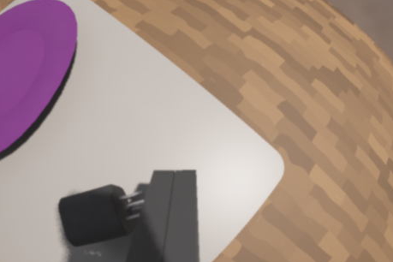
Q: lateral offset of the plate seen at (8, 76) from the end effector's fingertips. 7 in left, approximately.
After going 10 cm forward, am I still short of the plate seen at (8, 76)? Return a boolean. false
